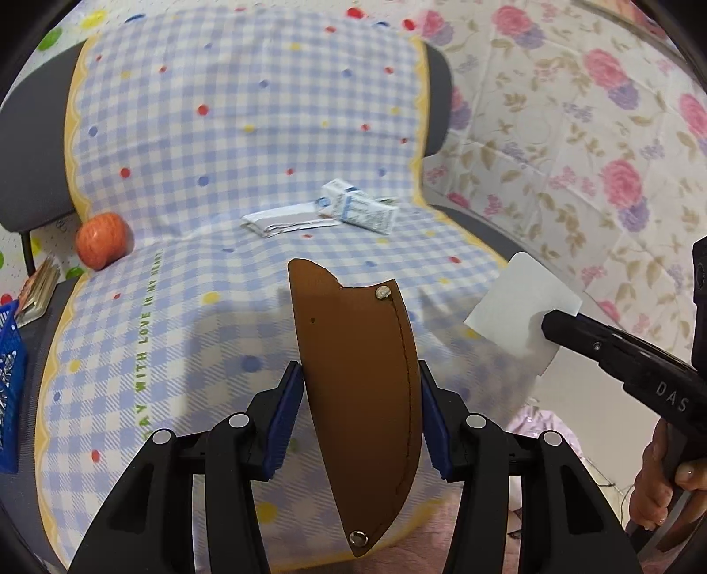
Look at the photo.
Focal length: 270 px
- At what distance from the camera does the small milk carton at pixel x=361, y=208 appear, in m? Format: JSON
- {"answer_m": 0.341}
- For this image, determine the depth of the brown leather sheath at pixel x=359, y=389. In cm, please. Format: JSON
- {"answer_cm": 10.5}
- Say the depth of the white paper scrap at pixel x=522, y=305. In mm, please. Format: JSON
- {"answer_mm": 145}
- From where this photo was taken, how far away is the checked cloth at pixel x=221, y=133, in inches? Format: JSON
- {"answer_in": 10.6}
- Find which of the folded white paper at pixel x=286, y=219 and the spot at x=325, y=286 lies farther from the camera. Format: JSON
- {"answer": "folded white paper at pixel x=286, y=219"}
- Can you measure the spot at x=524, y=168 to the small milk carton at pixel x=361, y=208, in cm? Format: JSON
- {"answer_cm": 45.9}
